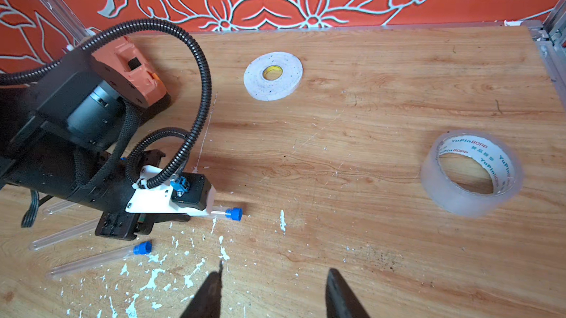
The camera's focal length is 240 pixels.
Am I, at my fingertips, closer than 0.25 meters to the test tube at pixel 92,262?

No.

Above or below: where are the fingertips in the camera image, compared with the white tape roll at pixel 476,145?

In the camera image, the fingertips are below the white tape roll at pixel 476,145.

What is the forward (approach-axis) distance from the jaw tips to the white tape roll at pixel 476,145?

Still 22.6 centimeters.

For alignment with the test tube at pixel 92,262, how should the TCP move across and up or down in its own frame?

In the end effector's frame, pointing the fingers straight at the test tube at pixel 92,262 calls for a shift of 26.8 centimeters left and 21.4 centimeters down.

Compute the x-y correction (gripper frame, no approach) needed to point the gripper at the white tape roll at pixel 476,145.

Move the gripper 26.3 centimeters right and 5.5 centimeters down.

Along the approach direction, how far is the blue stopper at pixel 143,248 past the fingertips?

Roughly 18.5 centimeters.

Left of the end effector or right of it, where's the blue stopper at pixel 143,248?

Easy: left.

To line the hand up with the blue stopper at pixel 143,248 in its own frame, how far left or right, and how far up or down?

Aligning the claw with the blue stopper at pixel 143,248 in the gripper frame takes 19.0 centimeters left and 19.1 centimeters down.

